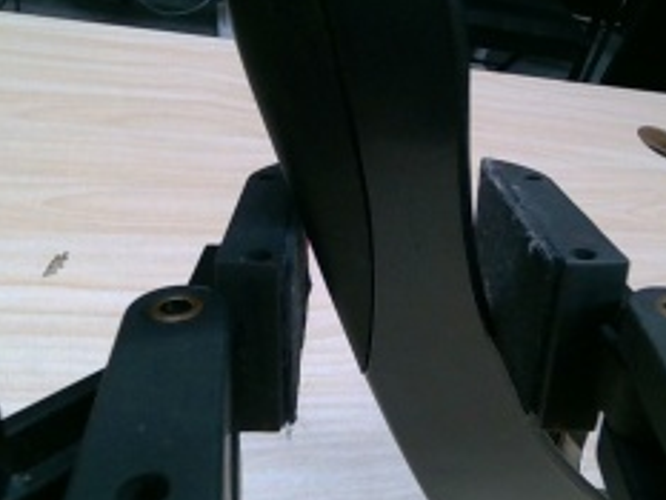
Query: I'd like to know how much farther point <50, 118> is than point <315, 490> from where the camera is. Round it.
Result: roughly 11cm
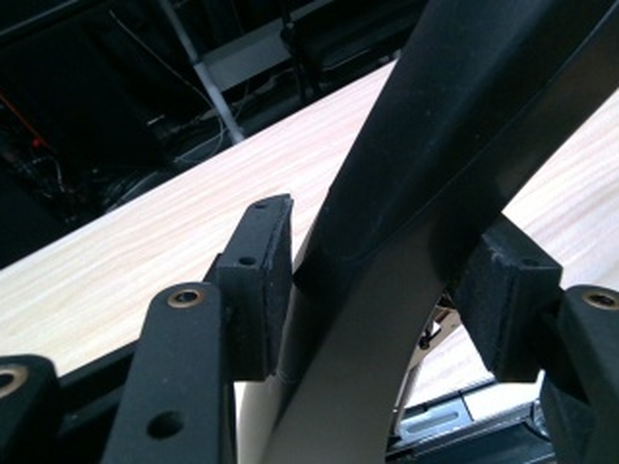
Query: I'd like to know how much farther point <273, 80> is than point <302, 229> from where the camera is. Round it.
Result: roughly 175cm
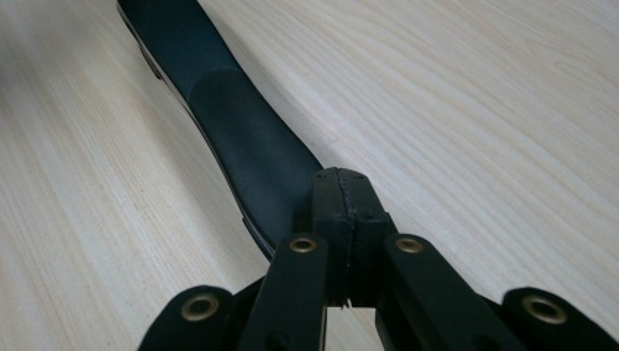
Query: I'd like to know how much farther point <123, 25> is than point <349, 135> from where the camera is. Round it.
Result: roughly 5cm
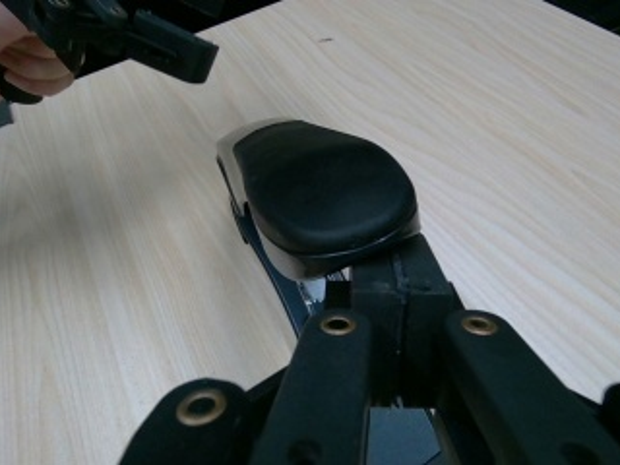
Query: I'd like to know how much farther point <274, 22> is than point <531, 24> from where the camera is. Round it.
Result: roughly 7cm
